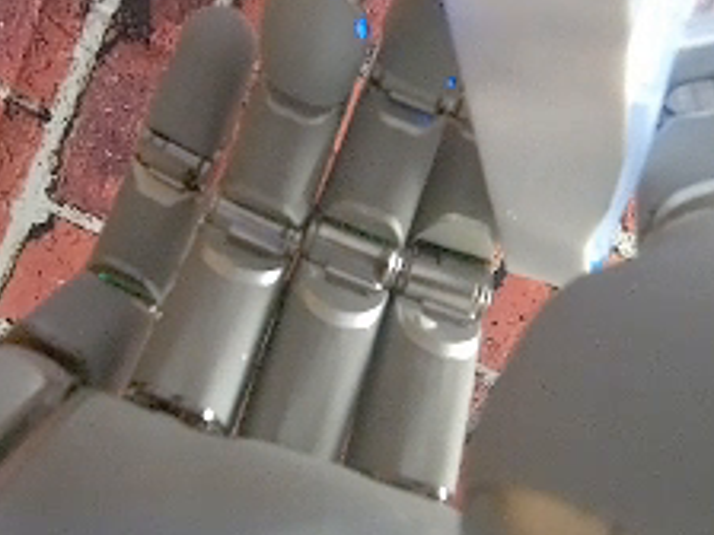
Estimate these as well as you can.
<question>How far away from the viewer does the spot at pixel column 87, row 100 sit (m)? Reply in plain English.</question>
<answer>The depth of the spot at pixel column 87, row 100 is 0.493 metres.</answer>
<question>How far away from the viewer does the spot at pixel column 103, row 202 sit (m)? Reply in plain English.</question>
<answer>The spot at pixel column 103, row 202 has a depth from the camera of 0.519 metres.</answer>
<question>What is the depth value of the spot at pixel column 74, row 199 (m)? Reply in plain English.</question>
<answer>The spot at pixel column 74, row 199 is at a depth of 0.511 metres.</answer>
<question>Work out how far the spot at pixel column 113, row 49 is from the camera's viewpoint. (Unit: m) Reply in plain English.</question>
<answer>The camera is separated from the spot at pixel column 113, row 49 by 0.488 metres.</answer>
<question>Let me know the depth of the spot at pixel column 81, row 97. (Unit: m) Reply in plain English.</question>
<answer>The camera sees the spot at pixel column 81, row 97 at a depth of 0.493 metres.</answer>
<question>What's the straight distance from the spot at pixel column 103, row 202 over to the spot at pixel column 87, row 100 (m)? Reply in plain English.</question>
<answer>A straight line from the spot at pixel column 103, row 202 to the spot at pixel column 87, row 100 would be 0.069 metres long.</answer>
